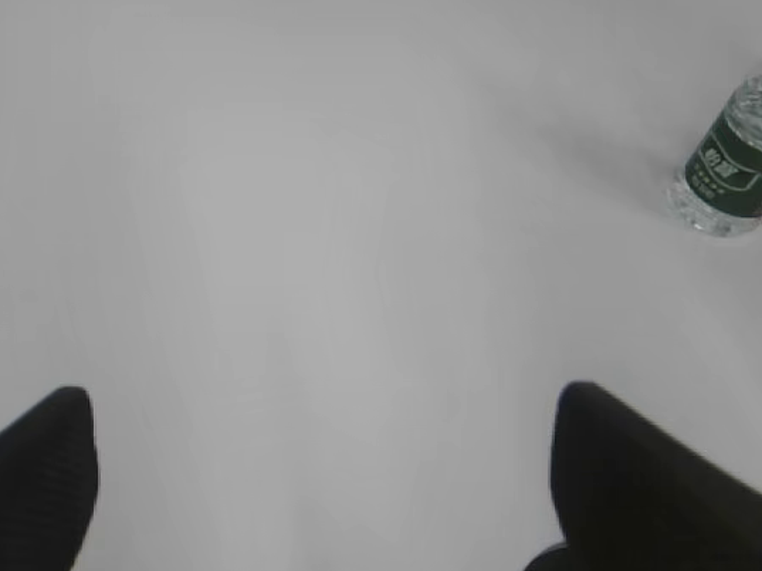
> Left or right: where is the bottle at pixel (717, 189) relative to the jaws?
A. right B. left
A
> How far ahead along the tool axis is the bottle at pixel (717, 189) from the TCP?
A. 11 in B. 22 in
A
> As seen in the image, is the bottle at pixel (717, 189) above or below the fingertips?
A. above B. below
A
